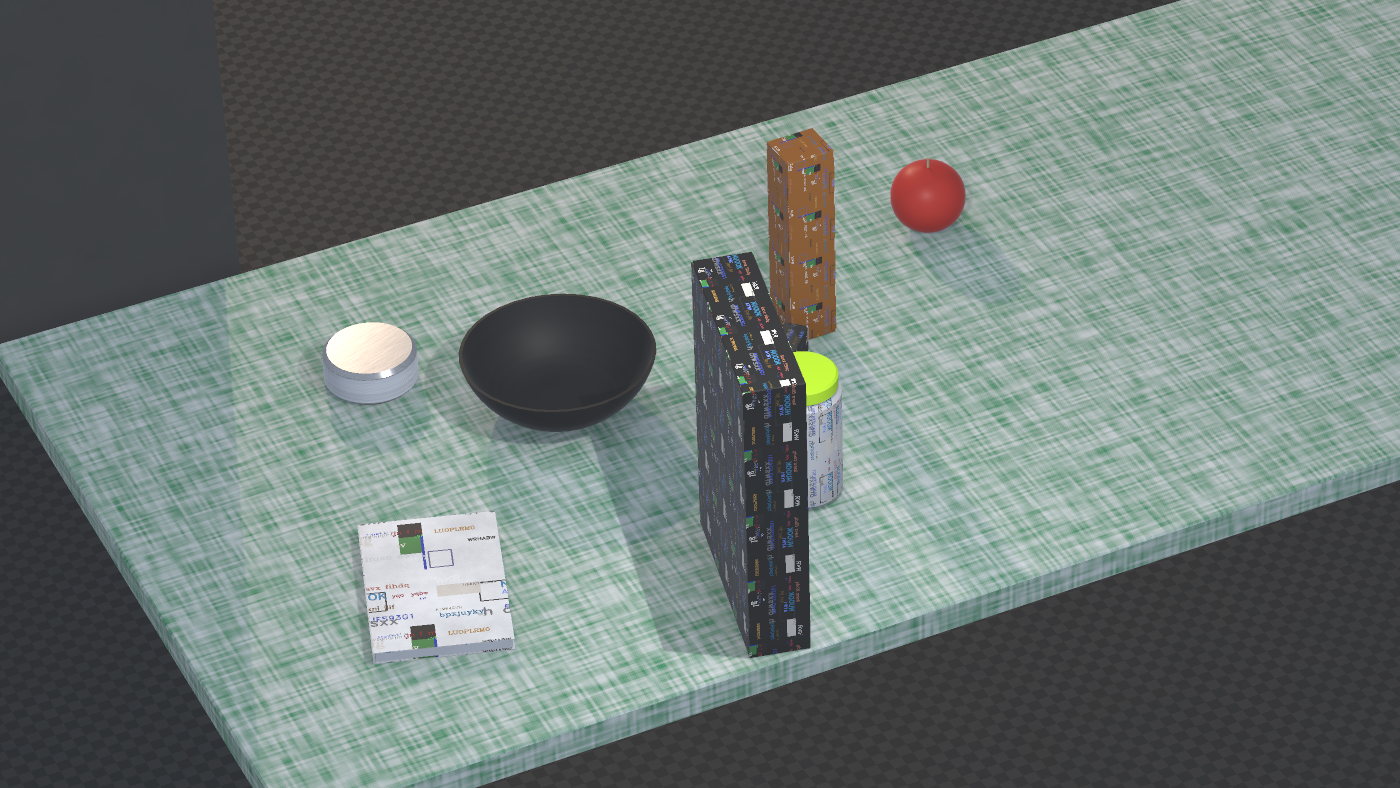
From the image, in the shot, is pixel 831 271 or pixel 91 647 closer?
pixel 831 271

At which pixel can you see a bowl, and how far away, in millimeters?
(557,360), 4470 millimeters

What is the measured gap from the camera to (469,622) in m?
4.175

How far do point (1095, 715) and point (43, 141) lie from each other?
1.382 meters

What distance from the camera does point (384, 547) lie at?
4258mm

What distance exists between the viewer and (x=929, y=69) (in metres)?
6.159

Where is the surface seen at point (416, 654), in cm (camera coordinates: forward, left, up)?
(415.6, 23.7, -21.8)

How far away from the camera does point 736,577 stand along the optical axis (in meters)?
4.148

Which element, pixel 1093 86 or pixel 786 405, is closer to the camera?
pixel 786 405

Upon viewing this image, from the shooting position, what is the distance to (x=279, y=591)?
4.234 meters

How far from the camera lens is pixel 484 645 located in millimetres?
4159

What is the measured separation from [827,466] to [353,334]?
1.563 ft

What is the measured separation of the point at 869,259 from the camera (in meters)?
4.597

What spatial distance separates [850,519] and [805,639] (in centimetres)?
17.8

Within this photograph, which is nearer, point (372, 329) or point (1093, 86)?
point (372, 329)

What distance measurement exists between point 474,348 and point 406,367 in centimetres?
6.3

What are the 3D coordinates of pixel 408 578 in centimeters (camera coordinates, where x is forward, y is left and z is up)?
(422.4, 24.8, -15.7)

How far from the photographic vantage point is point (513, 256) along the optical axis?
4.616 meters
